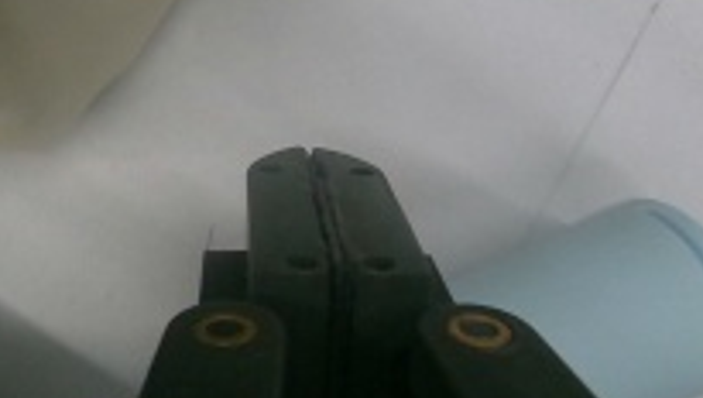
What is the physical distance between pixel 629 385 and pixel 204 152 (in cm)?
7.2

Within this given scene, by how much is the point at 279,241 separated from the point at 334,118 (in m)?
0.05

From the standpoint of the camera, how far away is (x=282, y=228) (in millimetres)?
88

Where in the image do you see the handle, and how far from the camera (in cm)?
[594, 307], 9.9 cm

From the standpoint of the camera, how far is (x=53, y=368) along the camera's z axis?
0.384 ft

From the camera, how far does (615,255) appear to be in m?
0.10

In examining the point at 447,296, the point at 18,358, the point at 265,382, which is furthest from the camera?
the point at 18,358

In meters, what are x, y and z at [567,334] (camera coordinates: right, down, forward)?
(0.027, 0.017, 0.098)

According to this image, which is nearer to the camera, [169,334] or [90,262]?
[169,334]

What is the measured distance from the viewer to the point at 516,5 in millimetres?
137

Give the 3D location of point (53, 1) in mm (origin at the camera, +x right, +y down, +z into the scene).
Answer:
(-32, -21, 77)

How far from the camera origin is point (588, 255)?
103mm

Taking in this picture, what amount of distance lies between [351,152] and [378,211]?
0.04 metres

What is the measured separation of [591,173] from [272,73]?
0.06m

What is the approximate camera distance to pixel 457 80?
0.439 feet

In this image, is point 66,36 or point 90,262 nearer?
point 66,36

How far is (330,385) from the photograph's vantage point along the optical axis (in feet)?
0.27

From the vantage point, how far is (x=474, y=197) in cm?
13.3
